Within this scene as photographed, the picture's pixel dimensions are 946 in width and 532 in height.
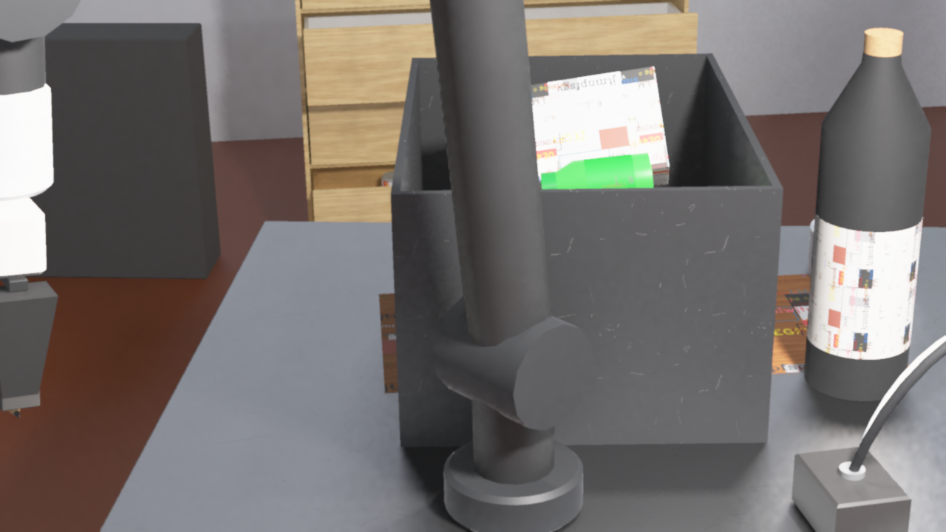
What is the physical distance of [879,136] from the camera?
1261 mm

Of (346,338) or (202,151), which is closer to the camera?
(346,338)

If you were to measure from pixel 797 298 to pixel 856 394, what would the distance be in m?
0.218

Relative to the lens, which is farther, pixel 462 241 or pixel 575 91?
pixel 575 91

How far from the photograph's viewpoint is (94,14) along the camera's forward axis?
4.352 meters

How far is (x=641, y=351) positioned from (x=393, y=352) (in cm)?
28.8

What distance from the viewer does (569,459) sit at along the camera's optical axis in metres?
1.195

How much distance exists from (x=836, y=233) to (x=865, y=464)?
0.223m

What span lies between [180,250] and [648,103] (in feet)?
7.521

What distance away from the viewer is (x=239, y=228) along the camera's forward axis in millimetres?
3878

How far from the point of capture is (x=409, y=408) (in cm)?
127.6

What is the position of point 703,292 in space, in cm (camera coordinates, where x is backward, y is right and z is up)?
(-123.5, 18.1, -2.1)

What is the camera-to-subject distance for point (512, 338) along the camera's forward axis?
1113 mm

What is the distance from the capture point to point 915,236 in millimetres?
1307

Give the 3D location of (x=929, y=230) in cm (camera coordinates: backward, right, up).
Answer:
(-171.7, 49.7, 3.9)

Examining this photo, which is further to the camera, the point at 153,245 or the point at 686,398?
the point at 153,245

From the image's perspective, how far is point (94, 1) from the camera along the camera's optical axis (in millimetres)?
4338
